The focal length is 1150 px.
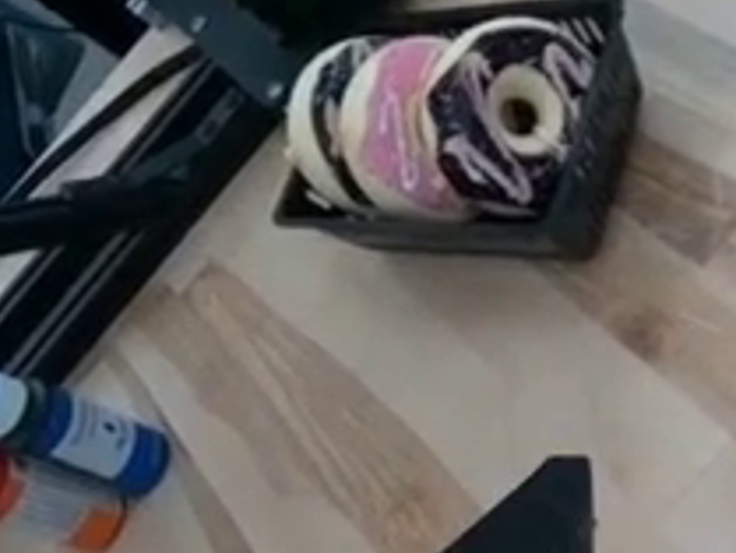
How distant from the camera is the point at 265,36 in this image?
669 mm

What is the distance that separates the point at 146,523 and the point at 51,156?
0.30 meters

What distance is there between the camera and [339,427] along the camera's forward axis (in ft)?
1.76

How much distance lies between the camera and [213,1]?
69.9cm

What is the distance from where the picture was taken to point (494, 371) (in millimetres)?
493

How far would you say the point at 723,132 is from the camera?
473 mm

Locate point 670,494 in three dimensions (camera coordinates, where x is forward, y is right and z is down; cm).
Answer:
(41.3, 11.3, 8.1)

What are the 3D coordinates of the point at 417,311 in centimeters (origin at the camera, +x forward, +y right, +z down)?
(53.9, 2.5, 1.6)

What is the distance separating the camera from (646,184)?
486mm

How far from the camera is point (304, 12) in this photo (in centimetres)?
65.2

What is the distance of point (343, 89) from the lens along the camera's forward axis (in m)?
0.52

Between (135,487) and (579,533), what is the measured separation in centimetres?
52.4

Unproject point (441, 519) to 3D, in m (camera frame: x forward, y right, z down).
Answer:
(0.476, 0.032, 0.100)

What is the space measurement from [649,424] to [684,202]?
0.10 meters

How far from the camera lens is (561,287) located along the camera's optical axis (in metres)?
0.49

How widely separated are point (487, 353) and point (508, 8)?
0.493 ft

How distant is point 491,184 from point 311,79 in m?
0.10

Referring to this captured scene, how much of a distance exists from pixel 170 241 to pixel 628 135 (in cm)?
28.6
